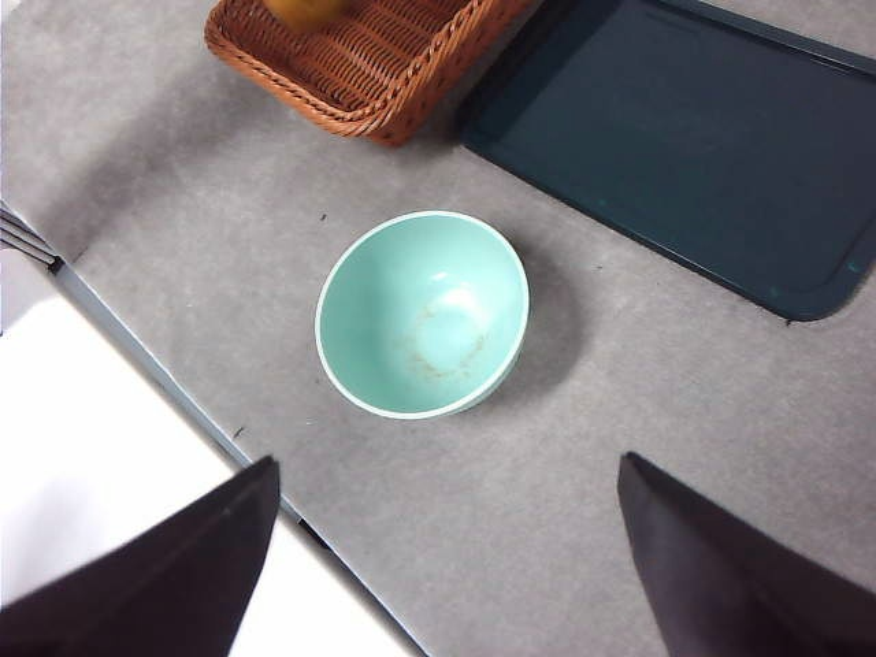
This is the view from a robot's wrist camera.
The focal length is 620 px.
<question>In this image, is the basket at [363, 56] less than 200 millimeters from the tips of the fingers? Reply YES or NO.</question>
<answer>NO</answer>
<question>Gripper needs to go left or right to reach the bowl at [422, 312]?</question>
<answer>The answer is left.</answer>
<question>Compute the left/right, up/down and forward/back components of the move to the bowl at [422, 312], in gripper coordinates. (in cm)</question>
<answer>Go 1.7 centimeters to the left, 6.0 centimeters down and 26.2 centimeters forward.</answer>
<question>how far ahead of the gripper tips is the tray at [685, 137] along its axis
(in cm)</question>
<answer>29.3 centimeters forward.</answer>
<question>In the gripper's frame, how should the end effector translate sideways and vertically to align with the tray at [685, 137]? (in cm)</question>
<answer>To line the gripper up with the tray at [685, 137] in its own frame, it should move 14.5 centimeters to the right and 4.3 centimeters up.</answer>
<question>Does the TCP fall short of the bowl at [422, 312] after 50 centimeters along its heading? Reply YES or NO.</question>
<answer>NO</answer>
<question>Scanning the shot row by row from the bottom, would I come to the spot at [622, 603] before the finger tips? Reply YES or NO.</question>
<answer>YES.</answer>
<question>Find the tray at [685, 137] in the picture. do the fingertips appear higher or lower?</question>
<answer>The fingertips are lower in the picture.</answer>
